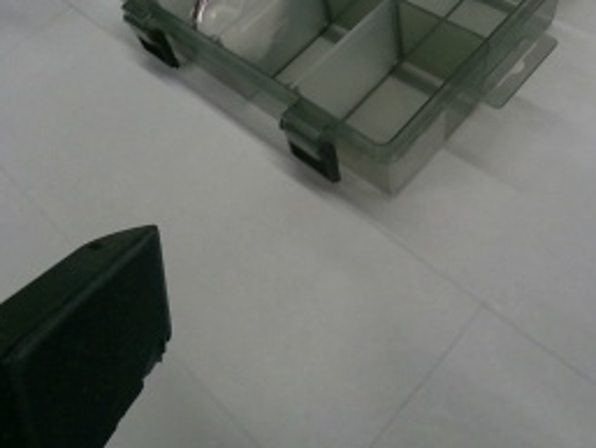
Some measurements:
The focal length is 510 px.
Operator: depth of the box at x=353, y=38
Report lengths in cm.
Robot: 20.5 cm
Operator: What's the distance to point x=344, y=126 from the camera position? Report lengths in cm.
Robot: 18.5 cm
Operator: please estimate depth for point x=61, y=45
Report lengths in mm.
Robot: 314 mm
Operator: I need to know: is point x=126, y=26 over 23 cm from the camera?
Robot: yes
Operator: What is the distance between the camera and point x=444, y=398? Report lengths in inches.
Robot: 6.9 in
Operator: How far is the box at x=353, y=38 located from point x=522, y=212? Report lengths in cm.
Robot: 10.0 cm
